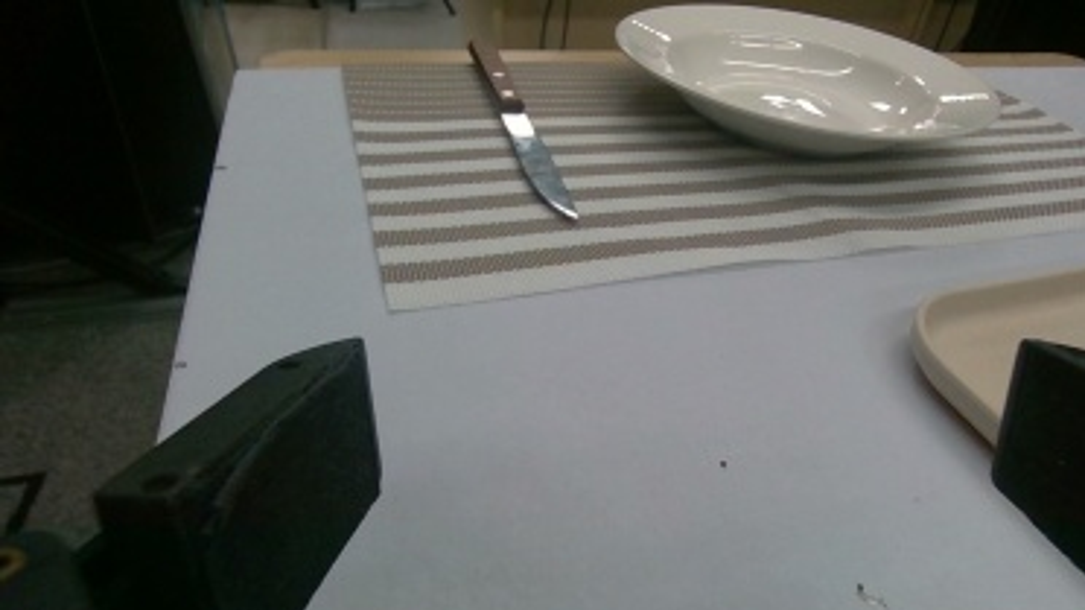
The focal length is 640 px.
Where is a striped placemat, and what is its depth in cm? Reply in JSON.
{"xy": [692, 199], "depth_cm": 28.3}
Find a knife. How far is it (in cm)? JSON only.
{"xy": [529, 147], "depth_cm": 29.8}
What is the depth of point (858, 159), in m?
0.341
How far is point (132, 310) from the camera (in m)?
1.120
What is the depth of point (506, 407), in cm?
17.9
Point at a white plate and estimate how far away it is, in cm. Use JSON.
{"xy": [806, 80], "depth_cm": 40.1}
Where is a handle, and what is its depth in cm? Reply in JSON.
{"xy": [488, 56], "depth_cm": 37.1}
